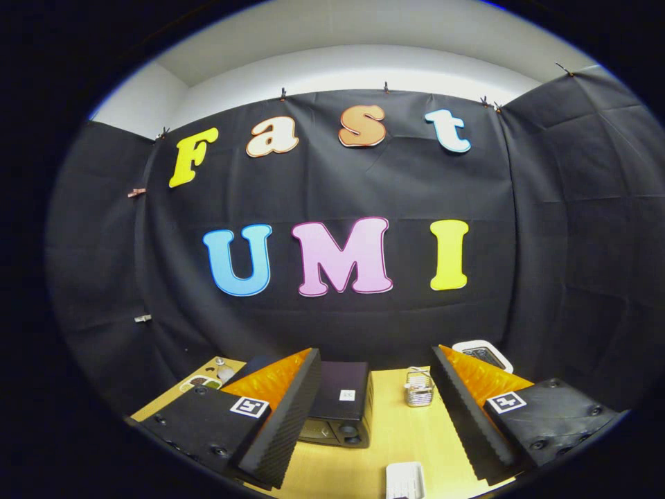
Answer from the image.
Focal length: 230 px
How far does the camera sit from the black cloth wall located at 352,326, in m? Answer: 0.827
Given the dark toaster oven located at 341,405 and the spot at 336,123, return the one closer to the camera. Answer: dark toaster oven located at 341,405
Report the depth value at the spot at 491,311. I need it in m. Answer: 0.779
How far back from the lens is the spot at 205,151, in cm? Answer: 89.5
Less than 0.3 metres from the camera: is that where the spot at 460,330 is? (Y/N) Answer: N
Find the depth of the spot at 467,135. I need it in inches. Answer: 31.1
